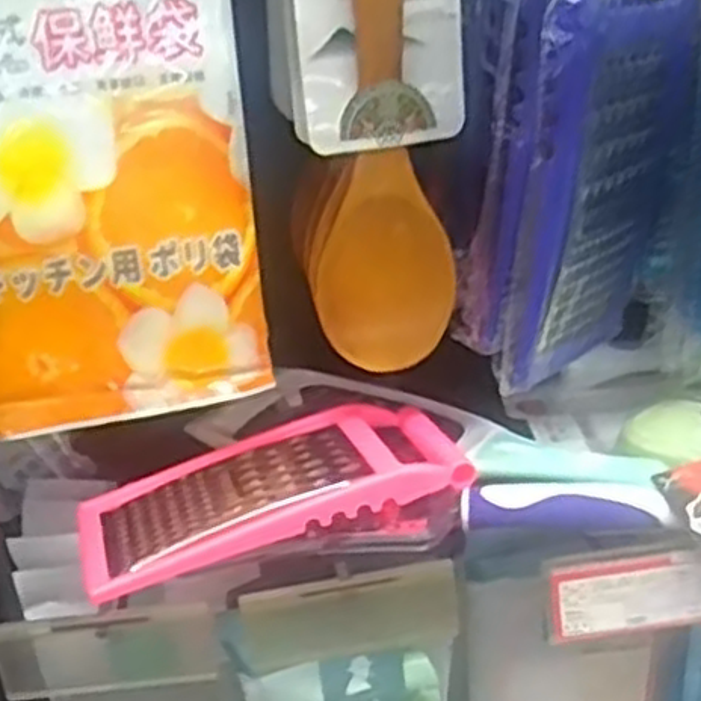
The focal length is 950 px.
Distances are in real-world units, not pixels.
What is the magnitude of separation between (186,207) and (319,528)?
16.8cm

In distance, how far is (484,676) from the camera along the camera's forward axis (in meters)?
0.574

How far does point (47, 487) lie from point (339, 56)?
33.4cm

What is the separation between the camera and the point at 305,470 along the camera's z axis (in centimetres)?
49.0

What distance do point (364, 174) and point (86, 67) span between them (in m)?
0.135

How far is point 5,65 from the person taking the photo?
434 millimetres

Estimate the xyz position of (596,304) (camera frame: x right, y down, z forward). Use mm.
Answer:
(127, -21, 519)

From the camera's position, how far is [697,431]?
0.511 meters

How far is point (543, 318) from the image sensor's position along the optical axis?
0.478 metres

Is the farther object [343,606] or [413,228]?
[413,228]

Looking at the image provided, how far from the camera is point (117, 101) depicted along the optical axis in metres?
0.452

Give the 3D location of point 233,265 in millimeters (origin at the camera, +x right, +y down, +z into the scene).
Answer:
(-59, -40, 490)

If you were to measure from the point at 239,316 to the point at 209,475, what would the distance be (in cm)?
8.7

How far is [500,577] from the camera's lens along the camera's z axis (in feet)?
1.795

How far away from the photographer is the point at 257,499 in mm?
474

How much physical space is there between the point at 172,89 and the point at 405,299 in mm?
150

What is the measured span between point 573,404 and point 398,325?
15.8cm

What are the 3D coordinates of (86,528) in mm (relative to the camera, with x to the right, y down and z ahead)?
(-144, 97, 504)

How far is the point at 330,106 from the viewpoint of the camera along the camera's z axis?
1.537 ft

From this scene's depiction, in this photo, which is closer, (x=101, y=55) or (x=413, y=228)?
(x=101, y=55)
